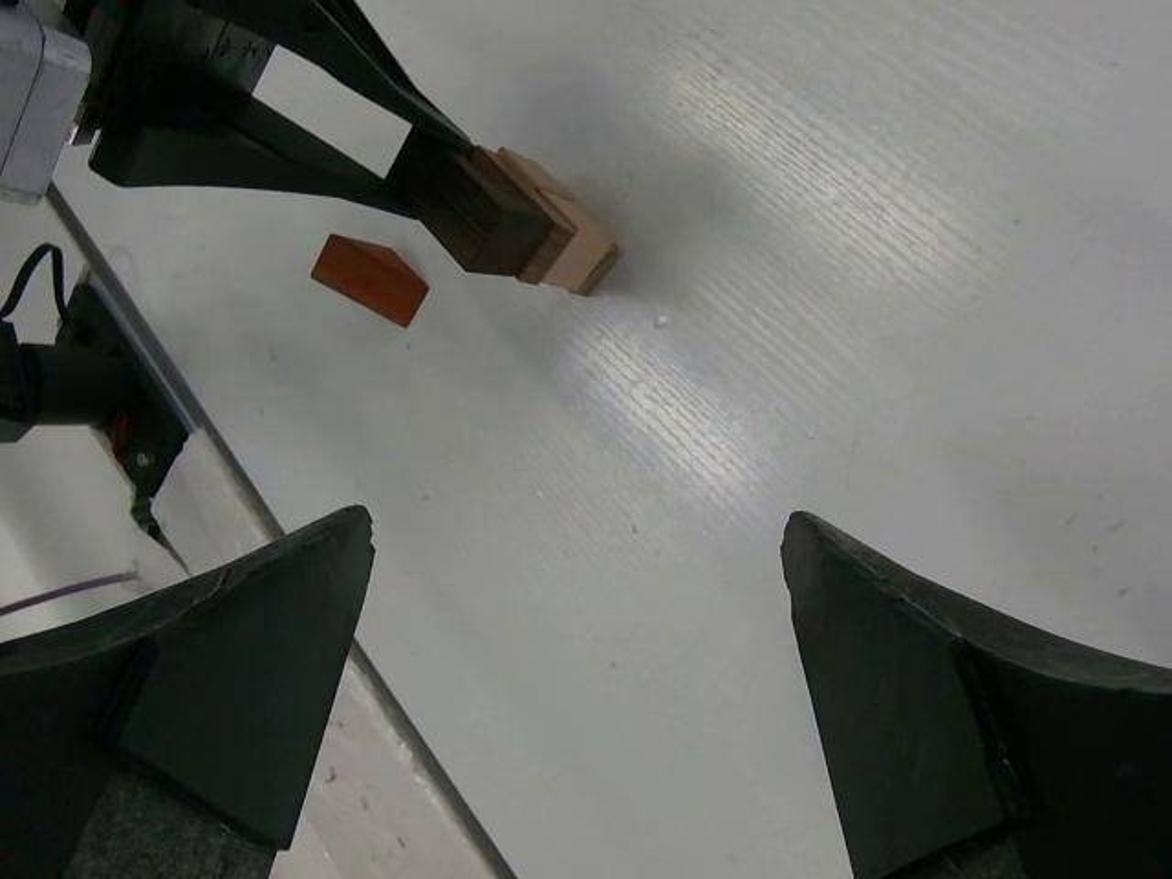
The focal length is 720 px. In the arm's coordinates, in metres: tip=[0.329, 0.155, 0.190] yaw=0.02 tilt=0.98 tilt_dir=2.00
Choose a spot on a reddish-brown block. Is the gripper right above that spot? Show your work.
Reddish-brown block: at (368, 273)
Spot straight below the gripper: (810, 476)
Offset right in the image ≈ -0.234 m
Offset up in the image ≈ 0.106 m
Image right, in the arm's axes = (cos(yaw), sin(yaw)) = (cos(0.02), sin(0.02)) = (1.000, 0.020)
Image up, in the arm's axes = (-sin(yaw), cos(yaw)) = (-0.020, 1.000)
Move = offset right × image right + offset up × image up = -0.234 × (1.000, 0.020) + 0.106 × (-0.020, 1.000) = (-0.236, 0.101) m
New position = tip + move = (0.329, 0.155) + (-0.236, 0.101) = (0.093, 0.256) m
Length of the move = √((-0.236)² + 0.101²) = 0.257 m
Lined up (within 0.02 m)? 0.257 ≥ 0.02, so no
